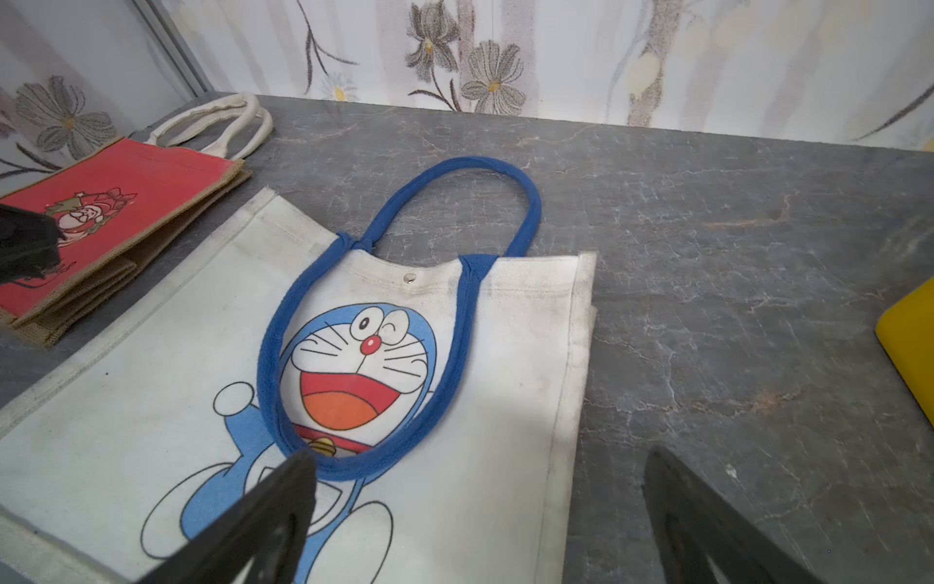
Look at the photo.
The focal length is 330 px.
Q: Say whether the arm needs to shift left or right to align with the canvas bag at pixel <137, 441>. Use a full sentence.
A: The side of the gripper that the canvas bag at pixel <137, 441> is on is the left.
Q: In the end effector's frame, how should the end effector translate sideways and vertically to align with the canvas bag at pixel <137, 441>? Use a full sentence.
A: The sideways and vertical offset from the gripper's axis to the canvas bag at pixel <137, 441> is 232 mm left and 102 mm down.
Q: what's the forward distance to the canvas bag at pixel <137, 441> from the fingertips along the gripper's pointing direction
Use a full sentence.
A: The along-axis distance from the fingertips to the canvas bag at pixel <137, 441> works out to 91 mm.
